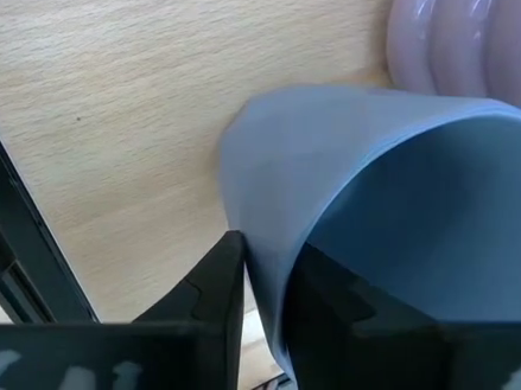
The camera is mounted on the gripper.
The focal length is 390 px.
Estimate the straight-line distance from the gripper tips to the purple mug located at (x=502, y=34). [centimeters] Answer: 10.7
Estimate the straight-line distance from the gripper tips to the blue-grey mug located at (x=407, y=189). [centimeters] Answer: 7.4
